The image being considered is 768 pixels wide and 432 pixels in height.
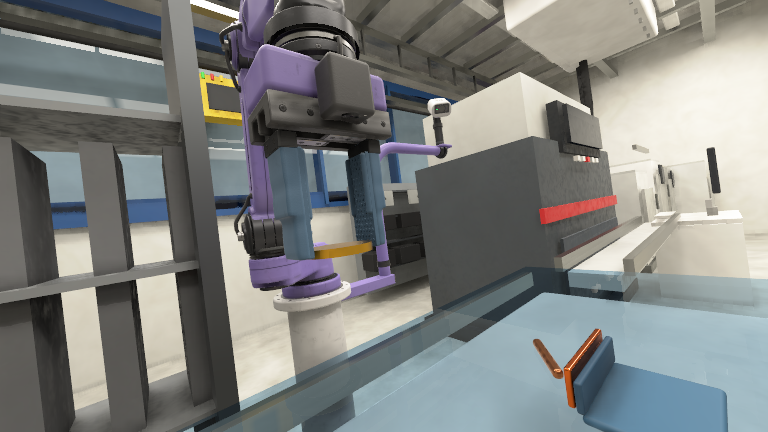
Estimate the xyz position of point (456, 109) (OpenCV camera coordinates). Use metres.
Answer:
(0.633, -0.931, 2.412)

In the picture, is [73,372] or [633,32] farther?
[633,32]

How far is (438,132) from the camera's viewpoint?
3.144 feet

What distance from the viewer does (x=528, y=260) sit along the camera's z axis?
1936 millimetres

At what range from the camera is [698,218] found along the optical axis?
102.87 inches

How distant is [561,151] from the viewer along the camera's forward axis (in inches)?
83.28

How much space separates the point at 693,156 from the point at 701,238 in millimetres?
4607

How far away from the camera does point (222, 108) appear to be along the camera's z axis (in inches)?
110.16

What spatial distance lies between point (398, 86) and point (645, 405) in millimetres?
5298

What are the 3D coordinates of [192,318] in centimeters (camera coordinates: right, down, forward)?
(-54.0, 28.9, 77.8)

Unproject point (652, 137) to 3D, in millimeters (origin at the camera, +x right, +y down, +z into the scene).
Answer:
(5704, -1668, 5864)

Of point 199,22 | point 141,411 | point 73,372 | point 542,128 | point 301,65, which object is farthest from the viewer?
point 199,22

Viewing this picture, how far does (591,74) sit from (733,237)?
19.163 feet

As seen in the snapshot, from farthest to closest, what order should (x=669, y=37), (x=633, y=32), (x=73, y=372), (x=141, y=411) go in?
(x=669, y=37) > (x=633, y=32) > (x=73, y=372) > (x=141, y=411)

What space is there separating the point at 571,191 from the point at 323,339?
237.5 centimetres

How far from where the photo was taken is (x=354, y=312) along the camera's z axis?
3459 mm

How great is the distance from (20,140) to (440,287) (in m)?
2.53

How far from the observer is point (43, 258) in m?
0.70

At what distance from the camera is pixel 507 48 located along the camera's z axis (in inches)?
191.89

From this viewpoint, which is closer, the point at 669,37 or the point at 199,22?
the point at 199,22

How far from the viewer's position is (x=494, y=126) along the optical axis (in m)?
2.16

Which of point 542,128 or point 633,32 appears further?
point 633,32

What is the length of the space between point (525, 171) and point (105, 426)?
2239mm
